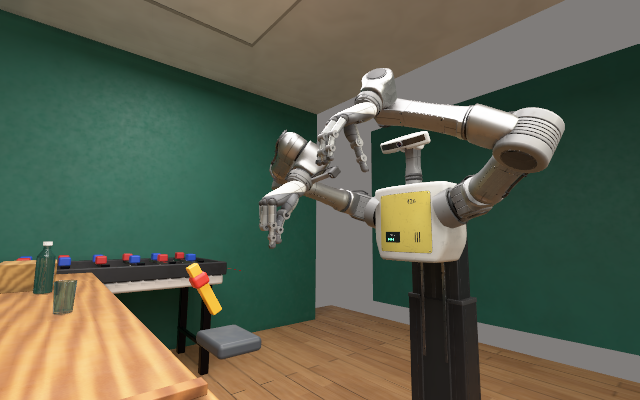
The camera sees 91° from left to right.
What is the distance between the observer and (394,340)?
3520 mm

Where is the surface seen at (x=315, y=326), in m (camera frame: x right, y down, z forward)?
(-0.058, 1.637, 4.048)

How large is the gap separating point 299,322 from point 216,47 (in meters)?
3.44

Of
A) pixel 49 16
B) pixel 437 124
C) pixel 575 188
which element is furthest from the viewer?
pixel 575 188

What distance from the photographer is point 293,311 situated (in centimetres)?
417.8

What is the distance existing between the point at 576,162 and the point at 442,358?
143.58 inches

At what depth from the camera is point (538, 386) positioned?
244.9 cm

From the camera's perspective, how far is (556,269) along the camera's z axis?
3683 mm

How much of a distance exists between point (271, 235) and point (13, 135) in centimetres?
312.2

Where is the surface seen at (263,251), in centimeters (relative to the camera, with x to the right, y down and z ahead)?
(-71.6, 65.3, 396.5)

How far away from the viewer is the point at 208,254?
351.5cm

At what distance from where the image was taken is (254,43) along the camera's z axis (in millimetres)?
3003

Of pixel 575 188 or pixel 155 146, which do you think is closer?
pixel 155 146

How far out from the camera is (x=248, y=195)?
153.43 inches

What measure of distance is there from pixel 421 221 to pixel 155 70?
11.126 feet

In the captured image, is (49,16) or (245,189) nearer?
(49,16)

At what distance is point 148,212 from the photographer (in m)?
3.16

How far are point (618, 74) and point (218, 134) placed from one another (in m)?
4.50

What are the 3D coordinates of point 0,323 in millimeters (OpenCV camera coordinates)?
(-903, 349, 884)

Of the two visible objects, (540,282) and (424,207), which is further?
(540,282)

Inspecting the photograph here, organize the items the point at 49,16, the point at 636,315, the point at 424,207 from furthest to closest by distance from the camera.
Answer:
the point at 636,315, the point at 49,16, the point at 424,207

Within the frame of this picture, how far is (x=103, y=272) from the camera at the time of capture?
2154 millimetres

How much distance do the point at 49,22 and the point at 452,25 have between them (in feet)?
11.59
